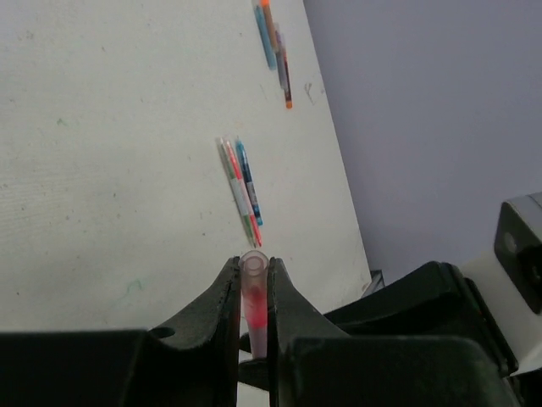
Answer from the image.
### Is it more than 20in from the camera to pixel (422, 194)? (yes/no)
yes

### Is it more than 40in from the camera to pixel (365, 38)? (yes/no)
no

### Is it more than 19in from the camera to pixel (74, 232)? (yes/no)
no

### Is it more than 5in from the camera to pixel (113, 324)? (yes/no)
yes

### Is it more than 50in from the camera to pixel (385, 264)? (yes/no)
no

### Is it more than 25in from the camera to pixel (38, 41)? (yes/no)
no

